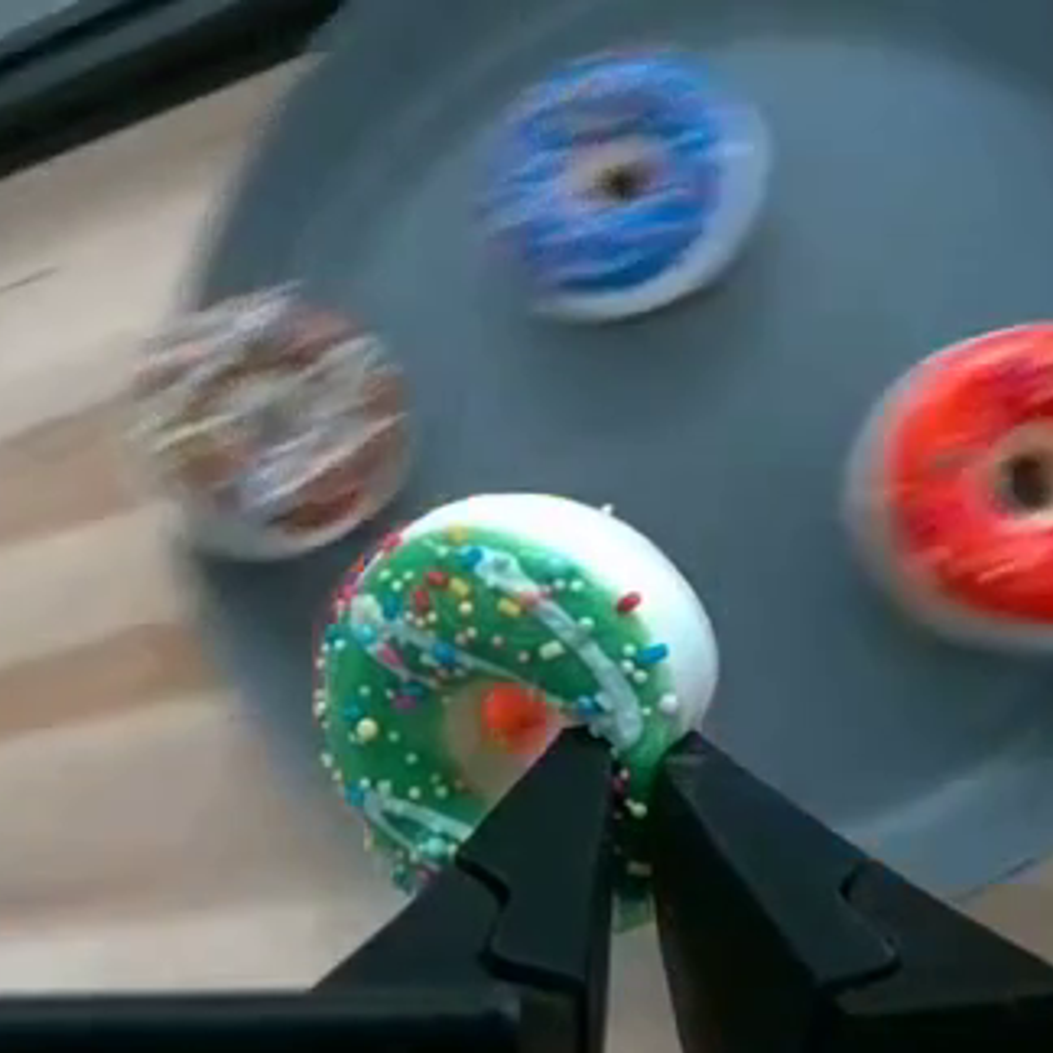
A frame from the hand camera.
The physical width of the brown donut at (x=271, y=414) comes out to 5cm.
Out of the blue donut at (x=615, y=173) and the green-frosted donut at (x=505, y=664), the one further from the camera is the blue donut.
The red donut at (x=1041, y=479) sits 16cm from the camera.
